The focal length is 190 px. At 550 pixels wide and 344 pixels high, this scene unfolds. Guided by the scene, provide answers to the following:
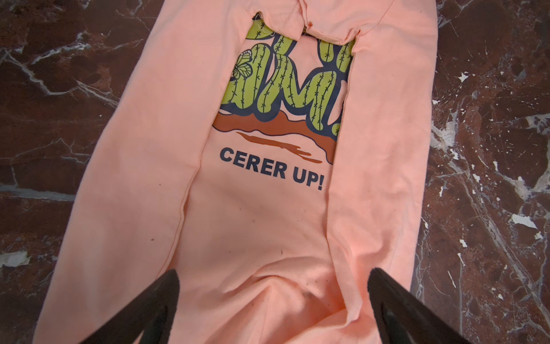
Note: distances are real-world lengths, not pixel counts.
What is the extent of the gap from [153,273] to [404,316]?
178 mm

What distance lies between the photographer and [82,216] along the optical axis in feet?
0.54

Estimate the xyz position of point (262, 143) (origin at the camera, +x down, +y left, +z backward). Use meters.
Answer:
(-0.026, 0.012, -0.192)

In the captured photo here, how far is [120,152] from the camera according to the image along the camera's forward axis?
0.584ft

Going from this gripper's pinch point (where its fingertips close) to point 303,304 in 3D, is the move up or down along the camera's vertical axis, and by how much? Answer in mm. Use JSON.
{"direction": "down", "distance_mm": 58}

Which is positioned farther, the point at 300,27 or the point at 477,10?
the point at 477,10

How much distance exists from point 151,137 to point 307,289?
0.637 feet

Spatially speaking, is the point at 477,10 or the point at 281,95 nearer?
the point at 281,95

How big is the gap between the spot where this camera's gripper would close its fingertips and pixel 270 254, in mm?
82

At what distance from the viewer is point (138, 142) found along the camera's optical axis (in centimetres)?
18.2

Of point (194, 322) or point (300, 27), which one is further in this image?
point (300, 27)

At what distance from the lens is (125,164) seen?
176 millimetres

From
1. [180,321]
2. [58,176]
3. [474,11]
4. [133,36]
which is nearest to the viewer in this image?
[180,321]

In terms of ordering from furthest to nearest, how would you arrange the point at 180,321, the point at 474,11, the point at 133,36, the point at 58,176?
the point at 474,11
the point at 133,36
the point at 58,176
the point at 180,321

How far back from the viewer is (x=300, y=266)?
172 mm

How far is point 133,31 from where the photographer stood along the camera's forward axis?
204 millimetres

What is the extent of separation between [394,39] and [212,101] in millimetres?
212

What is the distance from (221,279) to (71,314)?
117 mm

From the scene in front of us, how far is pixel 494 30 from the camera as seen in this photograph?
0.24 meters

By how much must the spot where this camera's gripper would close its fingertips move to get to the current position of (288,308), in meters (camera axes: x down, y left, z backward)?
(0.060, -0.013, -0.073)

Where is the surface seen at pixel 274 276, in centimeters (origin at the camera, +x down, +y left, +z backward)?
(8.6, -0.1, -16.9)

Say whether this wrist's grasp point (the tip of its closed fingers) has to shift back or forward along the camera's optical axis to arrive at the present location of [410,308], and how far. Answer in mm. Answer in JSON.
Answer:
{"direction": "back", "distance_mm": 26}

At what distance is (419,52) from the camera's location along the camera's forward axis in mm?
217

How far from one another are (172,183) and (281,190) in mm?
101

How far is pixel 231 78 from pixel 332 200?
6.09 inches

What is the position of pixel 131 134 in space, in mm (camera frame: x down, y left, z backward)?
(-32, 135, -182)

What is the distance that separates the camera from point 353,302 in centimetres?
16.1
